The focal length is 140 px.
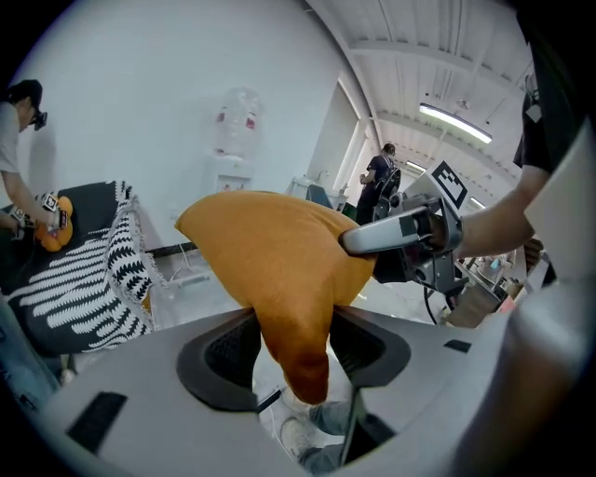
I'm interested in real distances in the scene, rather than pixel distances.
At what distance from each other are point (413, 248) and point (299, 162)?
5.716ft

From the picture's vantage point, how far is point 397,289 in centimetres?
160.0

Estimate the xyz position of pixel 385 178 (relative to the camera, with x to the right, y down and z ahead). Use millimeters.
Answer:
(1132, -754, 1473)

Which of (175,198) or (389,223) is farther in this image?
(175,198)

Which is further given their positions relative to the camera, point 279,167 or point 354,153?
point 354,153

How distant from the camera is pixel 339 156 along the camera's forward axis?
98.85 inches

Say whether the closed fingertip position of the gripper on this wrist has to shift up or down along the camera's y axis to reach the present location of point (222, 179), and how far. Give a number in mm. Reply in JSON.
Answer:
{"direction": "up", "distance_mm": 433}

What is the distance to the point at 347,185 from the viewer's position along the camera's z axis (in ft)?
6.927

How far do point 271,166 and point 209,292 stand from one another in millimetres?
1243

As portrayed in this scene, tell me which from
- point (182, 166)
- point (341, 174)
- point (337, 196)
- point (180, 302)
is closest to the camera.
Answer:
point (180, 302)

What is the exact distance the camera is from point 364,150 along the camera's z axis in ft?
10.748

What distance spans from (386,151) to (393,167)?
12.78 inches

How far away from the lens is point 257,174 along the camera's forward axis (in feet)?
4.111

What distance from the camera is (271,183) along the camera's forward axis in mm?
1441

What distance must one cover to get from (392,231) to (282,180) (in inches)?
62.94

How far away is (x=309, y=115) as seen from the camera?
1.299m

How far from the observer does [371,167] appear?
1.578 meters

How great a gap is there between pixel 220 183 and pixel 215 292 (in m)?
0.687

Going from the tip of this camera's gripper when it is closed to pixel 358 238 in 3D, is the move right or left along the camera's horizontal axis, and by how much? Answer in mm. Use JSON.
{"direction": "right", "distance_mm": 53}

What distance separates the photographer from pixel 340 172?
295.2 centimetres

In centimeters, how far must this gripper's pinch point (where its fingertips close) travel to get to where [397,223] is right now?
11.7

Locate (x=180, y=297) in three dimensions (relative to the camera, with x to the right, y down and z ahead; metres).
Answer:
(-0.628, 0.325, 0.624)

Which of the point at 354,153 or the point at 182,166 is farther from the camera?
the point at 354,153

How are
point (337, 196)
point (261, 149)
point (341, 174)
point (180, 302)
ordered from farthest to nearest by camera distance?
1. point (341, 174)
2. point (337, 196)
3. point (261, 149)
4. point (180, 302)

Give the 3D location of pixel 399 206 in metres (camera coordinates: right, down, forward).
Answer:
(0.150, -0.047, 0.169)

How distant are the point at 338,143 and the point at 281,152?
160.5 centimetres

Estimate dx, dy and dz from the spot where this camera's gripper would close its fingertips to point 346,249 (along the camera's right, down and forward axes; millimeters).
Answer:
(43, -44, 20)
